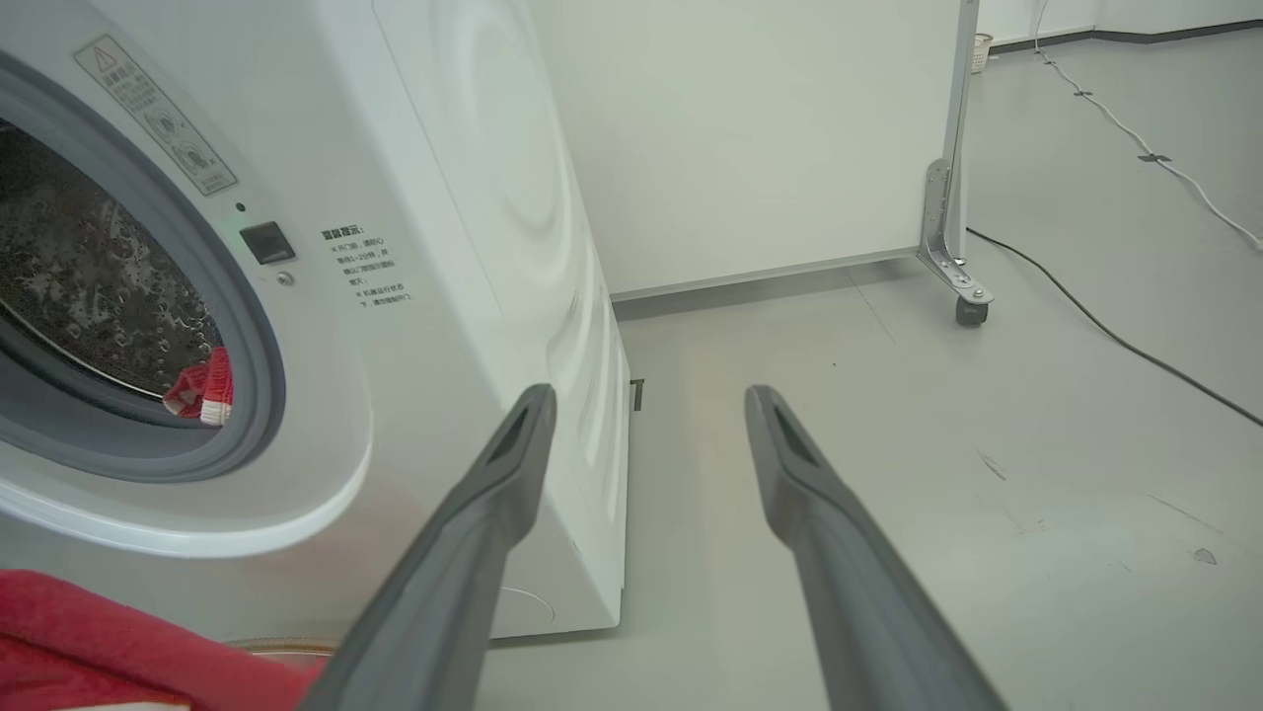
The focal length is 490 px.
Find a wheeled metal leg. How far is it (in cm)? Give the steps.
Location: (975, 297)
Edge pixels: (926, 184), (971, 325)
Apparent size = √((971 - 926)² + (325 - 184)²) = 148 px
True size ≈ 26.5 cm
Depth = focal length · true size / apparent size = 490 · 26.5 / 148 = 87.7 cm
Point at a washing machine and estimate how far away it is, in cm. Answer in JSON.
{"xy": [291, 198], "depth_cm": 23.9}
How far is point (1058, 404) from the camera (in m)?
0.66
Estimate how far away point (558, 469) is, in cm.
41.3
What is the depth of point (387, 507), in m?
0.39
